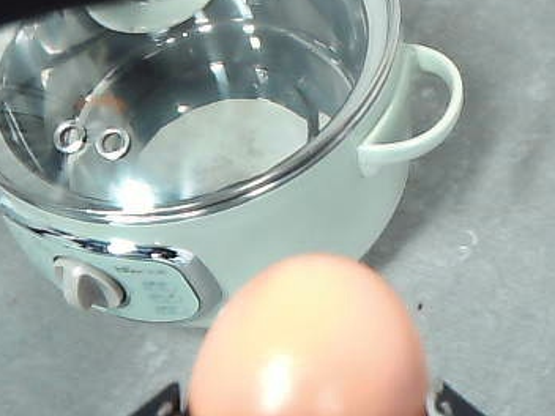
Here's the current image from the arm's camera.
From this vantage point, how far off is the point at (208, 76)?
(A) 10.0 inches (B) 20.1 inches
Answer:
B
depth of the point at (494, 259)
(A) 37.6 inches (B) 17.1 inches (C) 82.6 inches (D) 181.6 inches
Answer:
B
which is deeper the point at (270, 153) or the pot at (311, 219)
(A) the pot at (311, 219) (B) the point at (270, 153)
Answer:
B
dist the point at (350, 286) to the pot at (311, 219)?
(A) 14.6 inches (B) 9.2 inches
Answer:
B
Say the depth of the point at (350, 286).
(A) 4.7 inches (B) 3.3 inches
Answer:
A
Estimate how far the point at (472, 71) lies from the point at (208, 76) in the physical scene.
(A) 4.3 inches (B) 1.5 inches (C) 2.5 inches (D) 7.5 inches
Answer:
D
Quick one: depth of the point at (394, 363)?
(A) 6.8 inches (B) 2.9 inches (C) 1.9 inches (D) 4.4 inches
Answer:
D
